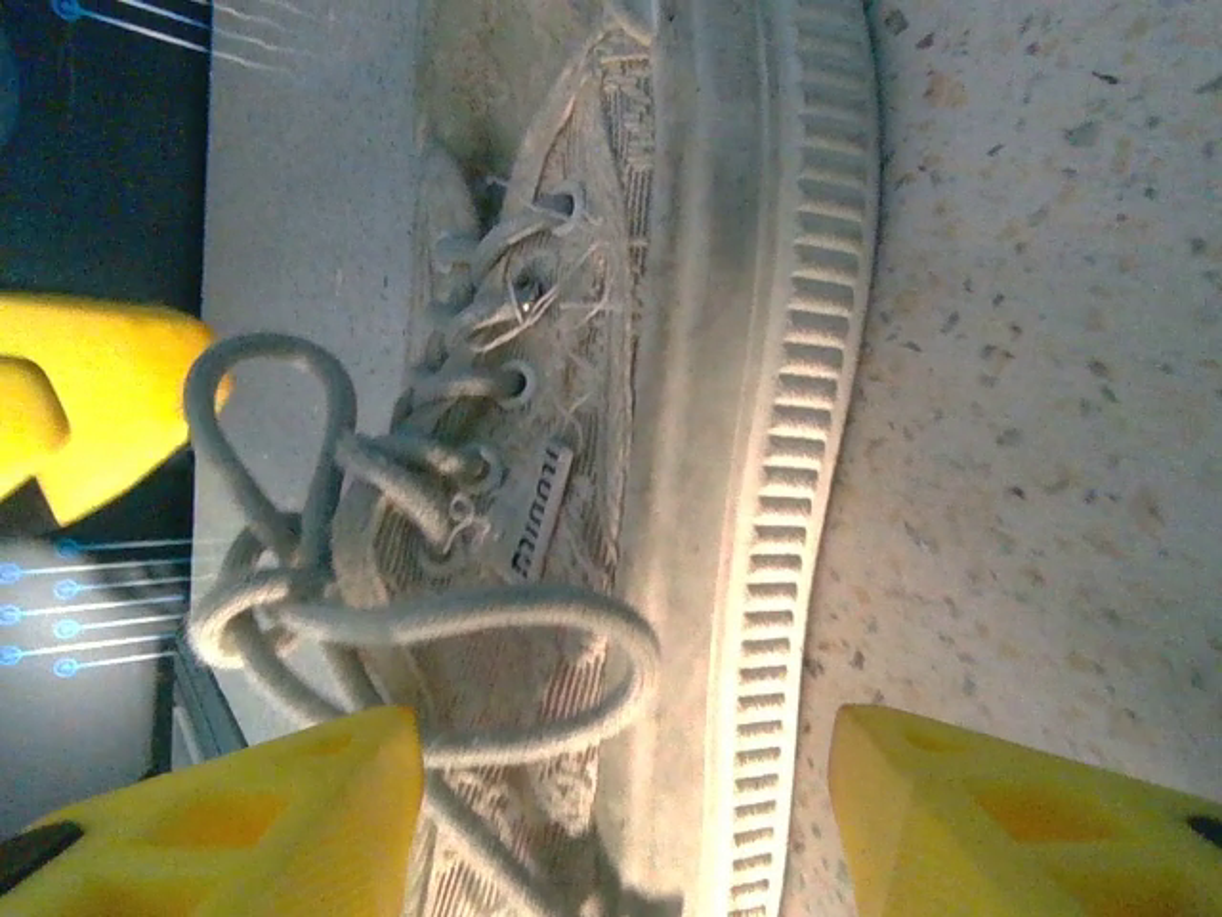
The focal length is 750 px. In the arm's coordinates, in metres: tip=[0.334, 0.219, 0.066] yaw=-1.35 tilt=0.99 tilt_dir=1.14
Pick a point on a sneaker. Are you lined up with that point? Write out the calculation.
Sneaker: at (566, 568)
Going straight down, the gripper lands at: (876, 678)
Offset right in the picture ≈ -0.021 m
Offset up in the picture ≈ 0.020 m
Picture right, in the arm's axes = (cos(yaw), sin(yaw)) = (cos(-1.35), sin(-1.35)) = (0.219, -0.976)
Picture up, in the arm's axes = (-sin(yaw), cos(yaw)) = (0.976, 0.219)
Move = offset right × picture right + offset up × picture up = -0.021 × (0.219, -0.976) + 0.020 × (0.976, 0.219) = (0.015, 0.025) m
Target = tip + move = (0.334, 0.219) + (0.015, 0.025) = (0.349, 0.244) m
Length of the move = √(0.015² + 0.025²) = 0.029 m
Lined up (within 0.02 m)? 0.029 ≥ 0.02, so no
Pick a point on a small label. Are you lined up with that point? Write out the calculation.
Small label: at (531, 507)
Going straight down, the gripper lands at: (876, 678)
Offset right in the picture ≈ -0.027 m
Offset up in the picture ≈ 0.030 m
Picture right, in the arm's axes = (cos(yaw), sin(yaw)) = (cos(-1.35), sin(-1.35)) = (0.219, -0.976)
Picture up, in the arm's axes = (-sin(yaw), cos(yaw)) = (0.976, 0.219)
Move = offset right × picture right + offset up × picture up = -0.027 × (0.219, -0.976) + 0.030 × (0.976, 0.219) = (0.023, 0.033) m
Target = tip + move = (0.334, 0.219) + (0.023, 0.033) = (0.357, 0.252) m
Length of the move = √(0.023² + 0.033²) = 0.040 m
Lined up (within 0.02 m)? 0.040 ≥ 0.02, so no
